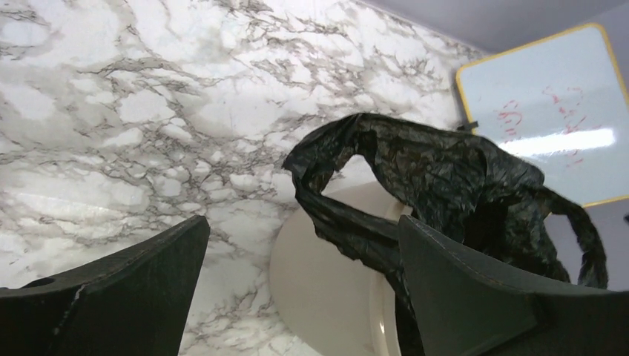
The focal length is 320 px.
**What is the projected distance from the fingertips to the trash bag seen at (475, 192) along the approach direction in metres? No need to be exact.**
0.06

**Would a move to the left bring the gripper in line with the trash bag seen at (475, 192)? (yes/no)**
No

